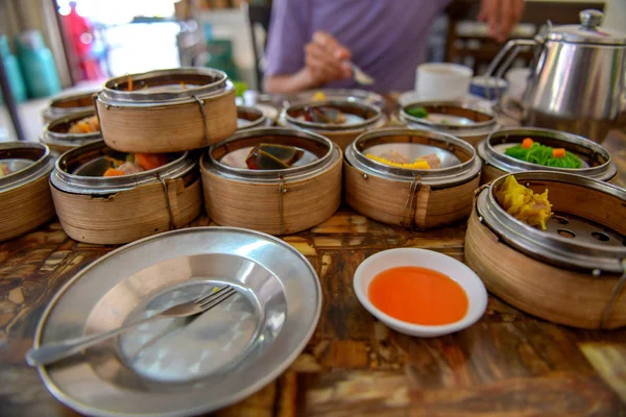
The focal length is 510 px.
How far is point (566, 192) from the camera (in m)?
0.426
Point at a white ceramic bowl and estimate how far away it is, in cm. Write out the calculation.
Location: (429, 263)
Edge pixels: (355, 272), (486, 301)
Size in the image = sqrt((486 - 355)^2 + (301 - 272)^2) = 134 px
Physical size ≈ 9.8 cm
Distance from the camera = focal length * physical size / size in the image = 510 * 9.8 / 134 = 37.3 cm
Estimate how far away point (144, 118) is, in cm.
42.6
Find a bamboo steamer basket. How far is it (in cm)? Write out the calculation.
Location: (122, 196)
Edge pixels: (52, 195), (201, 198)
Size in the image = sqrt((201 - 52)^2 + (198 - 195)^2) = 149 px
Physical size ≈ 12.6 cm
Distance from the camera = focal length * physical size / size in the image = 510 * 12.6 / 149 = 43.1 cm
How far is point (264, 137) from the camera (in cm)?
51.3
